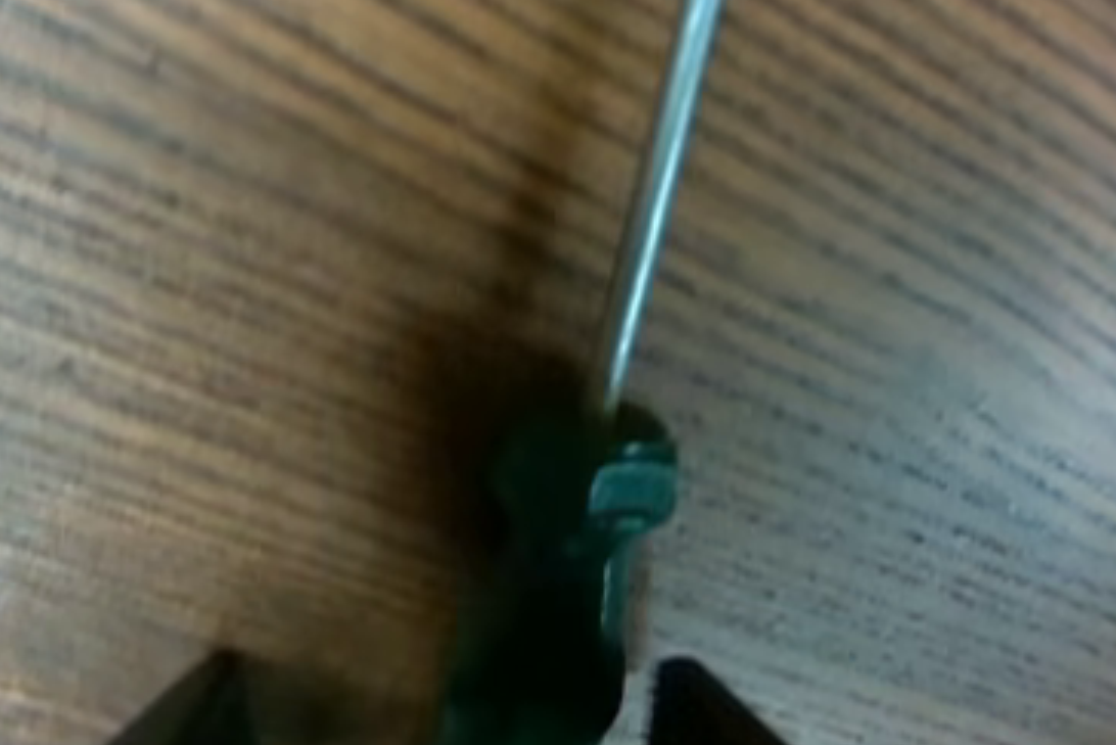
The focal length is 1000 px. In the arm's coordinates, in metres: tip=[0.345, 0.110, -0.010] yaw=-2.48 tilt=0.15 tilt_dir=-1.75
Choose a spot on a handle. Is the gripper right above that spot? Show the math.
Handle: pixel (538, 688)
Going straight down, the gripper lands at: (449, 704)
Error right in the image: about 0.007 m
Error up in the image: about 0.010 m
Image right, in the arm's axes = (cos(yaw), sin(yaw)) = (cos(-2.48), sin(-2.48)) = (-0.789, -0.614)
Image up, in the arm's axes = (-sin(yaw), cos(yaw)) = (0.614, -0.789)
Move = error right * image right + error up * image up = 0.007 * (-0.789, -0.614) + 0.010 * (0.614, -0.789) = (0.001, -0.012) m
New position = tip + move = (0.345, 0.110) + (0.001, -0.012) = (0.346, 0.098) m
Distance to move = sqrt(0.001^2 + (-0.012)^2) = 0.012 m
Lined up (within 0.02 m)? 0.012 < 0.02, so yes
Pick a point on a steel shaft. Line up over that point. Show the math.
Steel shaft: pixel (679, 105)
Going straight down, the gripper lands at: (449, 704)
Error right in the image: about 0.019 m
Error up in the image: about 0.056 m
Image right, in the arm's axes = (cos(yaw), sin(yaw)) = (cos(-2.48), sin(-2.48)) = (-0.789, -0.614)
Image up, in the arm's axes = (-sin(yaw), cos(yaw)) = (0.614, -0.789)
Move = error right * image right + error up * image up = 0.019 * (-0.789, -0.614) + 0.056 * (0.614, -0.789) = (0.019, -0.056) m
New position = tip + move = (0.345, 0.110) + (0.019, -0.056) = (0.364, 0.054) m
Distance to move = sqrt(0.019^2 + (-0.056)^2) = 0.059 m
Lined up before the move (within 0.02 m)? 0.059 >= 0.02, so no
